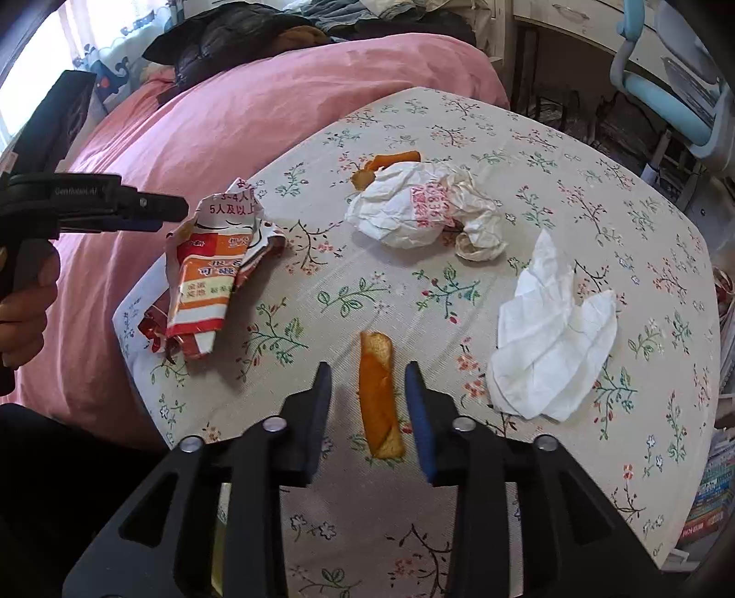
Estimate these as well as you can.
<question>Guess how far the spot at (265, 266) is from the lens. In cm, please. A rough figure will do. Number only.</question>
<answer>19</answer>
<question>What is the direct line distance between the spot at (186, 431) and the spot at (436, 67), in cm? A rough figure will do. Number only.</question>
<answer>60</answer>
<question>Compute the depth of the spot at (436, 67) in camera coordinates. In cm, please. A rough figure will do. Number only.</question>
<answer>38</answer>
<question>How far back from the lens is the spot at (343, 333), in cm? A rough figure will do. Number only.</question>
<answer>16</answer>
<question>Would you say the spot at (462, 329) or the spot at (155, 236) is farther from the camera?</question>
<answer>spot at (155, 236)</answer>
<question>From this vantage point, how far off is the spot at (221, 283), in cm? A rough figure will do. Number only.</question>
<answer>15</answer>
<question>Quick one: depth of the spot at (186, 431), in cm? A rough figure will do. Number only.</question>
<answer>13</answer>
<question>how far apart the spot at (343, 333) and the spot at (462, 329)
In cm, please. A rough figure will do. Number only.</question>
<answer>7</answer>
